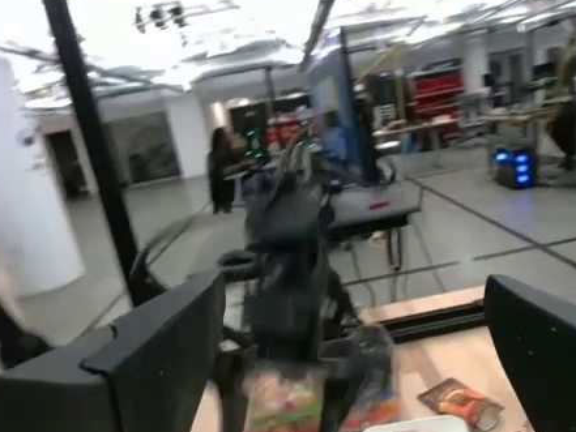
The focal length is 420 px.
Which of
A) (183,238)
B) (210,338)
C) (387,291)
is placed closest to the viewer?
(210,338)

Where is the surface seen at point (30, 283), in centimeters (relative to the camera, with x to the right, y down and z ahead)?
(-237.2, 62.8, 407.6)

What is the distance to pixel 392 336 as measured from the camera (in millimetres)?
871

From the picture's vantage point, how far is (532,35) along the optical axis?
4.963 meters

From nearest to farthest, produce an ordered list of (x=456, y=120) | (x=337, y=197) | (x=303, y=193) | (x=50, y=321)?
(x=303, y=193) → (x=337, y=197) → (x=50, y=321) → (x=456, y=120)

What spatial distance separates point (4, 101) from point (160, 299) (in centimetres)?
451.4

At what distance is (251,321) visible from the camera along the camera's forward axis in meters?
0.336

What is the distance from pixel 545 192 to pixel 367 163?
13.594ft

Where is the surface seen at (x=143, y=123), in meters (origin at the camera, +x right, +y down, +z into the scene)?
(-1.849, -1.191, 5.586)

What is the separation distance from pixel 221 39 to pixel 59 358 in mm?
5638

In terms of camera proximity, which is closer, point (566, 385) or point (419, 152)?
point (566, 385)

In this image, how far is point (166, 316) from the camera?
0.079 m

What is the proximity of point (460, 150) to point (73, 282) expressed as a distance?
5.032m

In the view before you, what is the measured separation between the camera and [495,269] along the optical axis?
9.796 ft

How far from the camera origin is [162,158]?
18.606 feet

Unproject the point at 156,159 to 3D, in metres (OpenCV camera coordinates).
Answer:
(-1.711, -0.734, 5.677)

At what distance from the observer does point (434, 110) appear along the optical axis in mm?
5402

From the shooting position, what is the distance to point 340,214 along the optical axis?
140.7cm

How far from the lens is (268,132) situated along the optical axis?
5431mm

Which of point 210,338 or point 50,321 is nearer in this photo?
point 210,338

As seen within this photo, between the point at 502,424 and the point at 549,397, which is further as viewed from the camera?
the point at 502,424

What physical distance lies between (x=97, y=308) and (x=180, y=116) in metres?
2.834

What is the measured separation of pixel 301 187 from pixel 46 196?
4.357 metres
